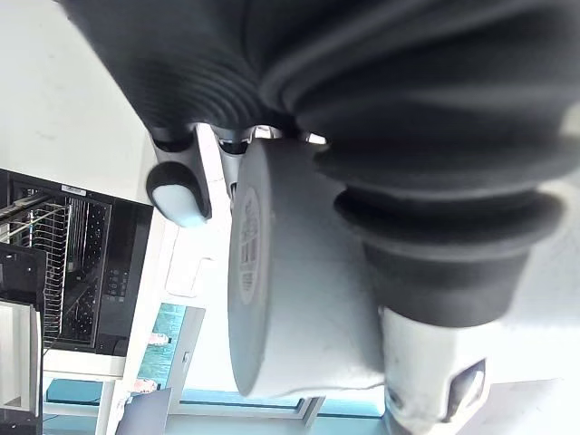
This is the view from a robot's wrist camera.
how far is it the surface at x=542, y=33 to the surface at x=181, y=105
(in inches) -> 3.4
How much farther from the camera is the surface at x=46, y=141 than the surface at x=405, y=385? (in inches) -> 25.3
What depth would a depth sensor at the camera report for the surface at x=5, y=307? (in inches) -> 20.3
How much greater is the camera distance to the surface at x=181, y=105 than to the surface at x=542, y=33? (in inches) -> 1.9
